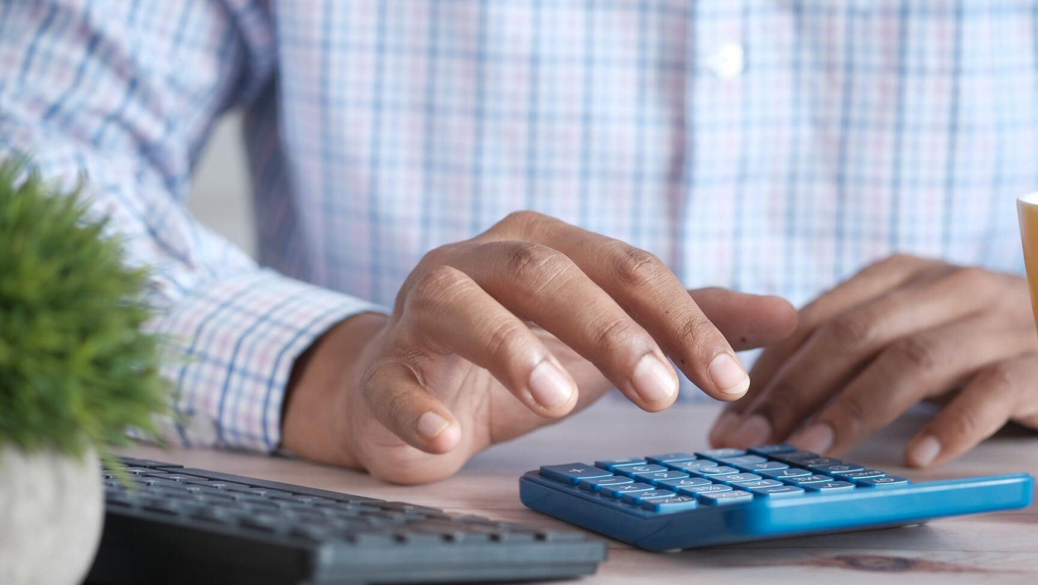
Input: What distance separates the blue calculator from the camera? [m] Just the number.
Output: 0.435
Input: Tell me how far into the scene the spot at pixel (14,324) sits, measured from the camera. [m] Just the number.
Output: 0.339
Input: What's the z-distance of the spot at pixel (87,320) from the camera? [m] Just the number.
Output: 0.348
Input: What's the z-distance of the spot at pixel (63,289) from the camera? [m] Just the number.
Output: 0.346
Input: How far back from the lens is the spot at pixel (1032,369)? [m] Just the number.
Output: 0.609
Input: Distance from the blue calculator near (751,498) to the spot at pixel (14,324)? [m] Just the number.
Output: 0.211
